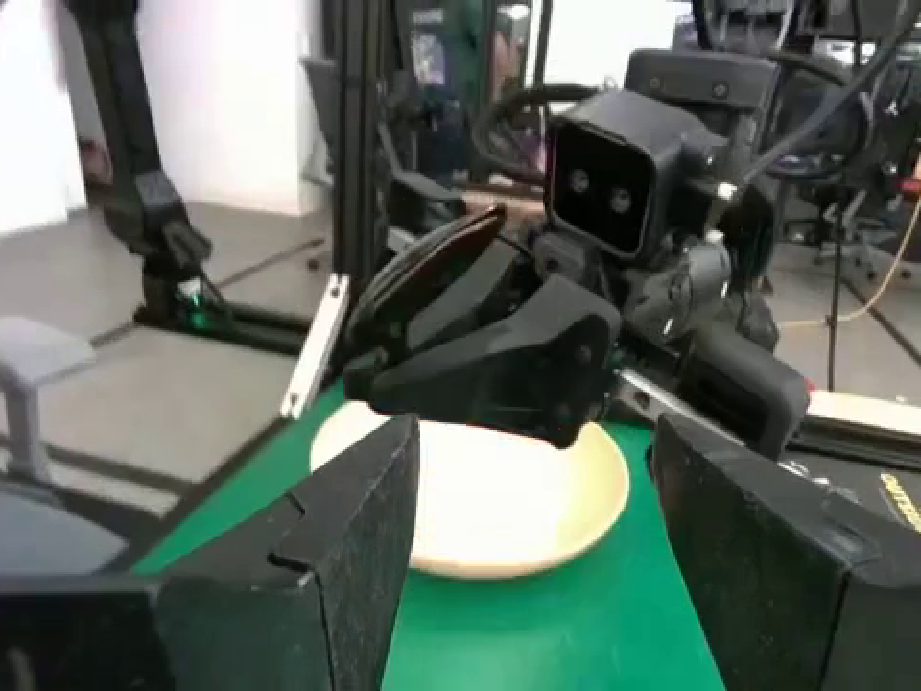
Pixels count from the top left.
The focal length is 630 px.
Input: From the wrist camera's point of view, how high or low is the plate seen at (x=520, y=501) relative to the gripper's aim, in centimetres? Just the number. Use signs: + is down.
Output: +23.8
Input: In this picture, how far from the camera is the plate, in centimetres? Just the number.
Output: 50.0
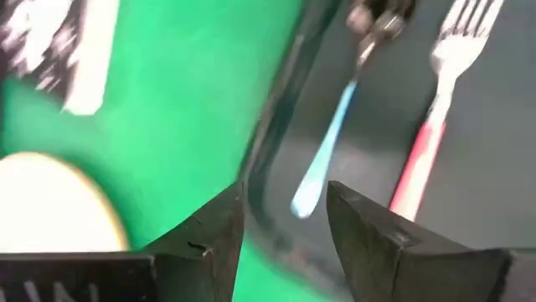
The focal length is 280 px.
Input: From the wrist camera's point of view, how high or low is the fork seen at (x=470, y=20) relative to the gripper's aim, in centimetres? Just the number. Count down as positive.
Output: -7.2
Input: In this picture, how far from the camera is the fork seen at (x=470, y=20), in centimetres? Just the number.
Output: 17.2
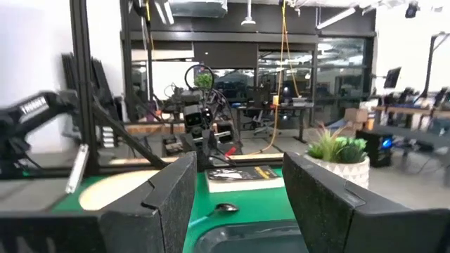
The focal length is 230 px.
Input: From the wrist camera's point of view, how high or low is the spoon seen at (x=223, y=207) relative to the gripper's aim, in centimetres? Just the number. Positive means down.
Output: +29.2
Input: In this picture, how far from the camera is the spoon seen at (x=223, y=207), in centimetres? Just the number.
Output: 50.8
